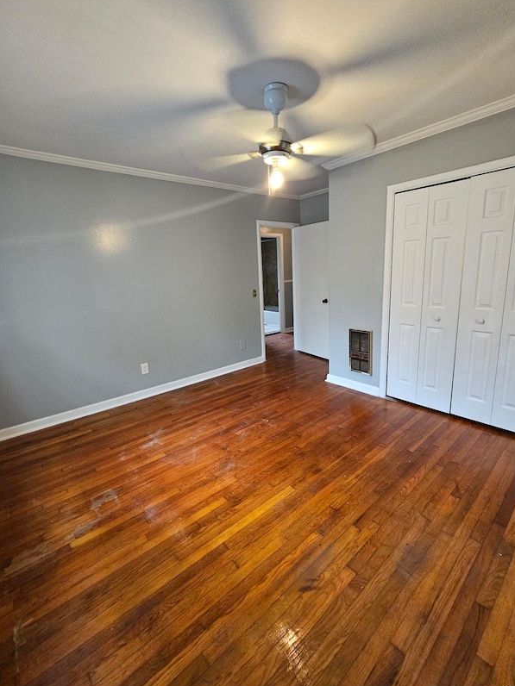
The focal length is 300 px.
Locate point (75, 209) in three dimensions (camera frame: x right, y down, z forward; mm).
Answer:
(-1698, -1249, 2815)

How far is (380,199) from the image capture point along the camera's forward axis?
9.20ft

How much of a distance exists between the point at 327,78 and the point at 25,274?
2.76 m

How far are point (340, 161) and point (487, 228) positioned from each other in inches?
59.4

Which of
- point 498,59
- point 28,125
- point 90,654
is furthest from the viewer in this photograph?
point 28,125

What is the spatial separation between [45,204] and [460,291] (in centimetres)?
364

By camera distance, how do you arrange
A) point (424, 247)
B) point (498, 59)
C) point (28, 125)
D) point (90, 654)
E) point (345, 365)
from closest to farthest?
point (90, 654), point (498, 59), point (28, 125), point (424, 247), point (345, 365)

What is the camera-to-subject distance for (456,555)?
1.46 m

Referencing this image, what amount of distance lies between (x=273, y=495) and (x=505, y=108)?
3.04 meters

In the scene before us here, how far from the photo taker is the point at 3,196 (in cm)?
249

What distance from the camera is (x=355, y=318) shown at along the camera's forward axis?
326 cm

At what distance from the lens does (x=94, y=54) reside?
1.46 metres

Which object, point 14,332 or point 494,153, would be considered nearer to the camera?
point 494,153

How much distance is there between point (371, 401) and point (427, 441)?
2.54 ft

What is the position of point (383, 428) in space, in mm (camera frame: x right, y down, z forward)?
(1076, 727, 2577)

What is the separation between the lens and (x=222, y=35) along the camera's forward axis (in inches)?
53.3

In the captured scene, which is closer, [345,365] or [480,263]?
[480,263]

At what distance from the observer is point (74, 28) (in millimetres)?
1303

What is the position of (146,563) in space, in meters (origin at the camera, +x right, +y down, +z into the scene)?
(-0.54, 1.08, 1.52)

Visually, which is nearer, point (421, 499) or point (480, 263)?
point (421, 499)

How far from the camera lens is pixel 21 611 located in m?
1.33

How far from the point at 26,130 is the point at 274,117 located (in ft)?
5.99

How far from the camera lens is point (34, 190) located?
2611 mm
